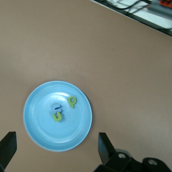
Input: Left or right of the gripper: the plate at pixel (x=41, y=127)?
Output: left
